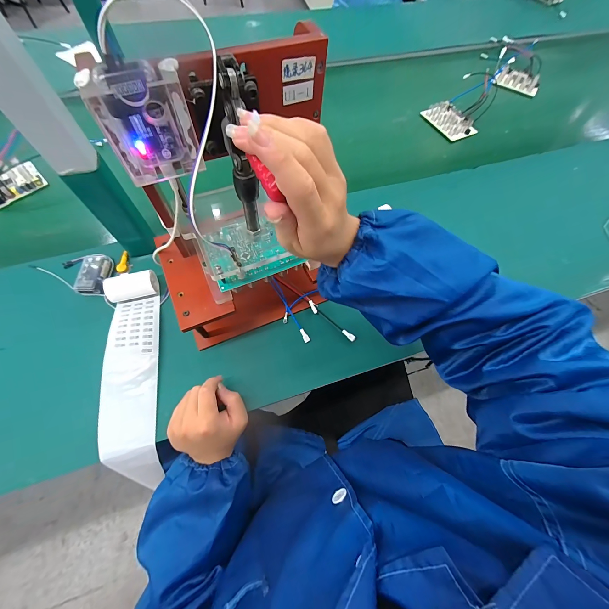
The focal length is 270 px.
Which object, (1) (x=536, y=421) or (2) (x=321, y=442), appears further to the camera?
(2) (x=321, y=442)

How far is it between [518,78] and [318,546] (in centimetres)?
117.0

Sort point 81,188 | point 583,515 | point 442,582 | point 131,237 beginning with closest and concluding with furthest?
point 442,582 → point 583,515 → point 81,188 → point 131,237

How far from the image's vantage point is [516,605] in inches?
5.91

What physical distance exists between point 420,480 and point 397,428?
0.226 m

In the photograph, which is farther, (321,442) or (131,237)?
(321,442)

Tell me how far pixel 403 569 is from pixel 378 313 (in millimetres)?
199

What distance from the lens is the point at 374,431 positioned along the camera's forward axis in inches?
19.40

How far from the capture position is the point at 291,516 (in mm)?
337

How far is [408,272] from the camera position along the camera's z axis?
0.254 m

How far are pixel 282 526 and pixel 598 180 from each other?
3.627 ft

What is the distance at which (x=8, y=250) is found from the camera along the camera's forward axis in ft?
1.831

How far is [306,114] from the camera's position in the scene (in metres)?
0.273

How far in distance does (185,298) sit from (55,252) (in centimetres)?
47.3

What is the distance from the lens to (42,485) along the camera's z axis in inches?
38.07

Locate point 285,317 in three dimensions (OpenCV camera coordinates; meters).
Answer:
(-0.031, 0.020, 0.442)

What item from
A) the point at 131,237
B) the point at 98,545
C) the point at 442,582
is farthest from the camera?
the point at 98,545

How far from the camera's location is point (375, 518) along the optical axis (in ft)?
0.837

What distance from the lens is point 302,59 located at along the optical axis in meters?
0.231

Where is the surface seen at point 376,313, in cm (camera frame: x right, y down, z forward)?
(7.7, 0.9, 28.9)

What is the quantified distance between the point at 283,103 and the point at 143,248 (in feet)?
1.104

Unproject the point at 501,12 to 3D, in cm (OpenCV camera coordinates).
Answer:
(77.4, -114.6, 107.1)

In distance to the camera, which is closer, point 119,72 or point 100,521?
point 119,72
